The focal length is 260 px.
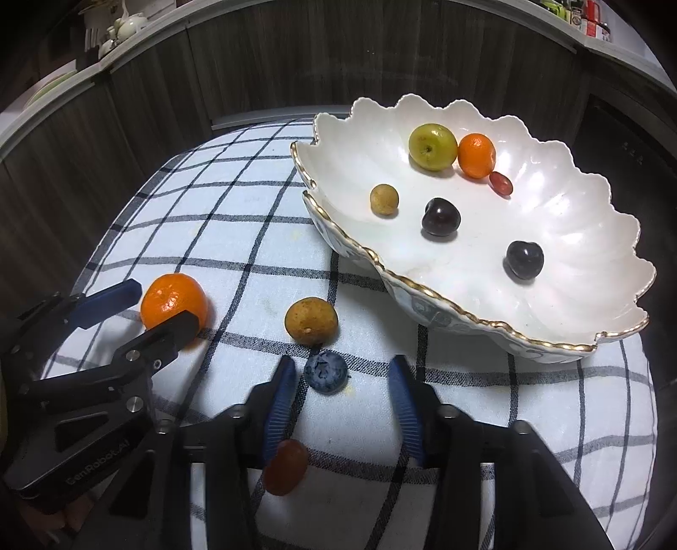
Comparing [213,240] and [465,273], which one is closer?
[465,273]

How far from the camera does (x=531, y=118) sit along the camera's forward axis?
1.342ft

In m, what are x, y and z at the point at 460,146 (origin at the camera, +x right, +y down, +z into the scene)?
(0.112, -0.138, 0.203)

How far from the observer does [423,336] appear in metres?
0.142

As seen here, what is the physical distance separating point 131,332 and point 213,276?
0.080 metres

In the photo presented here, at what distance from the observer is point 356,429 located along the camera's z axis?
0.114 metres

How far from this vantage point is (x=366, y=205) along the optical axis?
0.187 meters

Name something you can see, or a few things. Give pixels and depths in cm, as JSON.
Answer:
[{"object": "green fruit", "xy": [433, 146], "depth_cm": 19.6}, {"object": "blueberry", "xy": [325, 373], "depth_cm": 11.8}, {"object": "red grape", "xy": [287, 466], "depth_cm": 9.2}, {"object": "white scalloped bowl", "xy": [466, 315], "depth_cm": 7.6}, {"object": "brown longan", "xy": [311, 320], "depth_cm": 12.7}]

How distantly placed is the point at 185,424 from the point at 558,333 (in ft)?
0.719

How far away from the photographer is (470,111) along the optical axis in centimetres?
21.2

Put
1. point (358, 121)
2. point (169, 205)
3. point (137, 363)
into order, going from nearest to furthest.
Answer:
point (137, 363), point (358, 121), point (169, 205)

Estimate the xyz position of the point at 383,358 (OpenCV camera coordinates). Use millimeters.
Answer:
(22, 36, 135)

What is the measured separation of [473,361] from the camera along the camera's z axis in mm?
131

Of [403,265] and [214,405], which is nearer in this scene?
[214,405]

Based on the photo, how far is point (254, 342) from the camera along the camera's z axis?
143mm

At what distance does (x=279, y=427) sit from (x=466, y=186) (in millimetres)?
241

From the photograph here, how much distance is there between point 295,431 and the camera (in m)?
0.114

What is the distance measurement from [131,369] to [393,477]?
0.406 ft
